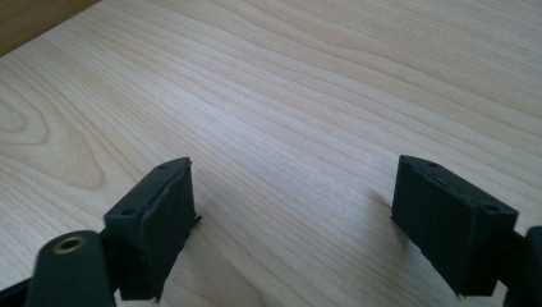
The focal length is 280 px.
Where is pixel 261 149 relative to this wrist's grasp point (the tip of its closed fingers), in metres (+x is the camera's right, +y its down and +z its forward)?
(-0.013, -0.008, 0.003)

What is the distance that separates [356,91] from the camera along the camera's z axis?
13.1cm

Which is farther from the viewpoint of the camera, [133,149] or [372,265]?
[133,149]

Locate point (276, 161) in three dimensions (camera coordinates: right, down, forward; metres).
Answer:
(0.003, 0.003, 0.113)

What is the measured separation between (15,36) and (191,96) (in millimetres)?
102

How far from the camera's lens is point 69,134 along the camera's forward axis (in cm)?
11.9

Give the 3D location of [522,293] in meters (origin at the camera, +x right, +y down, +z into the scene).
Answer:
(0.049, 0.028, 0.054)

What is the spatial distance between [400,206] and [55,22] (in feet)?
0.643

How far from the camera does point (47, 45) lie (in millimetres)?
148

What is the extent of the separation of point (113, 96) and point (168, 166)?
0.236 ft

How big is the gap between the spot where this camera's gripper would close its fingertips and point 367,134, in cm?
3.6

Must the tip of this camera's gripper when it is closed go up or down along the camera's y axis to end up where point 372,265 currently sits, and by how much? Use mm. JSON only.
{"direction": "down", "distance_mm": 31}

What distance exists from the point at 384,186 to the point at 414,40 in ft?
0.299

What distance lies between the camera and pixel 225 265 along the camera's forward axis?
0.093m

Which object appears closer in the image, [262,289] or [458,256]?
[458,256]

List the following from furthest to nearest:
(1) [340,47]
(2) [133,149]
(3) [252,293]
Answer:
(1) [340,47]
(2) [133,149]
(3) [252,293]

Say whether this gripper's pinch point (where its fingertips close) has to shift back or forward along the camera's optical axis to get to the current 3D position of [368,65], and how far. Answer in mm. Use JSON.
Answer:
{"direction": "forward", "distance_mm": 27}

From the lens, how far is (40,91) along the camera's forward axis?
13.2 cm

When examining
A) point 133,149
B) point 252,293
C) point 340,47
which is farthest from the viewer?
point 340,47

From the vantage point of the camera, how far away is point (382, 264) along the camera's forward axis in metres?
0.093

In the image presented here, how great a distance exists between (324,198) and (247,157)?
1.36 inches

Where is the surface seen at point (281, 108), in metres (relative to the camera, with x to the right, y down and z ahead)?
(0.005, -0.021, 0.126)

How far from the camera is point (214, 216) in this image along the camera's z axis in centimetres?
10.2

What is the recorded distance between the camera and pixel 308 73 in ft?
0.450

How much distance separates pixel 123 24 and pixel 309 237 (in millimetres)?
153

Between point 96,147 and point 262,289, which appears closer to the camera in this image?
point 262,289

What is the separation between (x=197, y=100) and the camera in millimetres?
129
